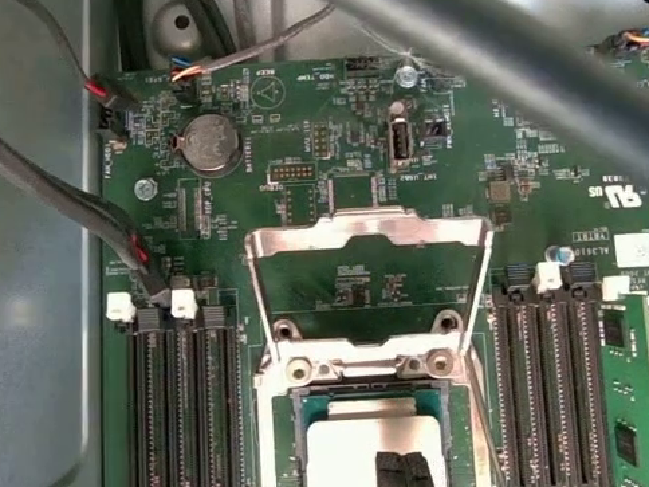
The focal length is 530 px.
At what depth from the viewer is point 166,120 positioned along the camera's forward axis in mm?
189

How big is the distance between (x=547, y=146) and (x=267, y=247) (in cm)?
11.1

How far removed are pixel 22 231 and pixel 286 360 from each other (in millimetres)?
87

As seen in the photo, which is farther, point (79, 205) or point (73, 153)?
point (73, 153)

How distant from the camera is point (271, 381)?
0.584 feet

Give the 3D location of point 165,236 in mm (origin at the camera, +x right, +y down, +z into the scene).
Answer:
(-55, -2, 186)

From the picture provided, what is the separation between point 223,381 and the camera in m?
0.18

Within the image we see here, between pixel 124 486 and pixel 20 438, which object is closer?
pixel 20 438

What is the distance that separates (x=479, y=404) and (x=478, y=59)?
0.478 ft

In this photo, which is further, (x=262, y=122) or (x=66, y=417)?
(x=262, y=122)

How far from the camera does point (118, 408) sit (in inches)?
7.08

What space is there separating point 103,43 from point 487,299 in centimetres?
16.7

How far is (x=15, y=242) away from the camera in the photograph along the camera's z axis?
0.14m

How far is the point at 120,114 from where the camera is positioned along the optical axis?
18.6 cm

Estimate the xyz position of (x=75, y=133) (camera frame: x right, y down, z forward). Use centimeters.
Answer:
(-8.3, -3.7, 17.7)

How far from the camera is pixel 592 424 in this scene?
172 mm

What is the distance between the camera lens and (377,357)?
174 mm
